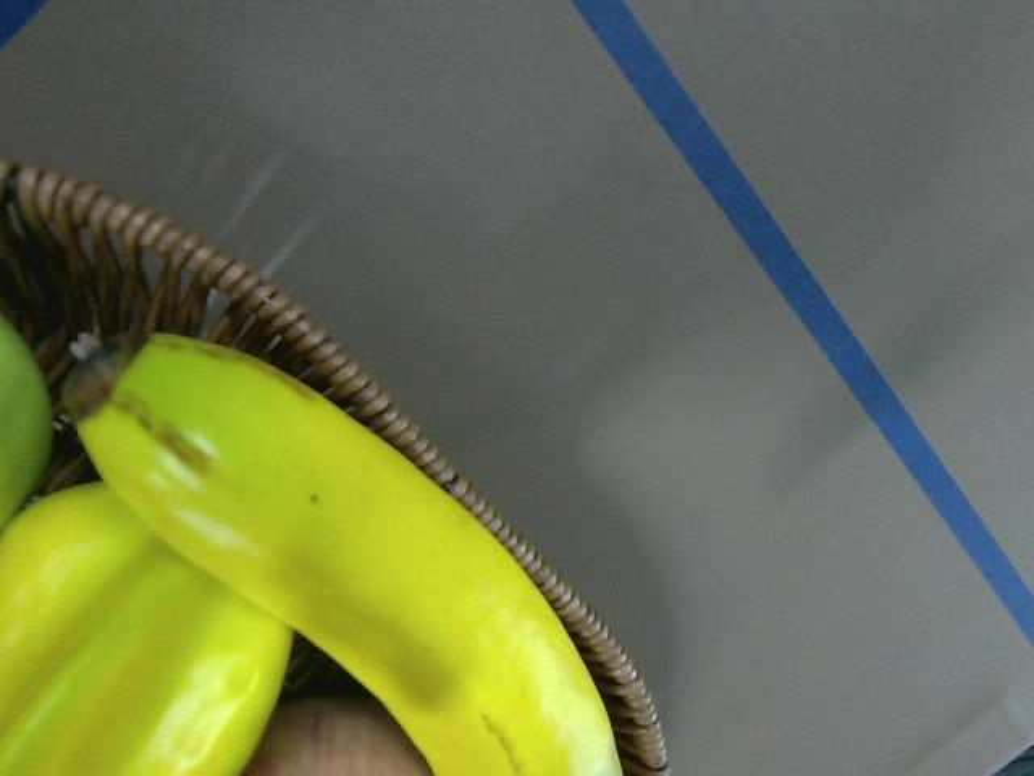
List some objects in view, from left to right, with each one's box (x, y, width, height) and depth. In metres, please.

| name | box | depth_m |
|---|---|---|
| brown wicker basket | [0, 160, 669, 614] | 0.154 |
| yellow banana | [0, 314, 52, 213] | 0.144 |
| yellow banana | [0, 483, 292, 293] | 0.135 |
| yellow banana | [66, 335, 554, 441] | 0.120 |

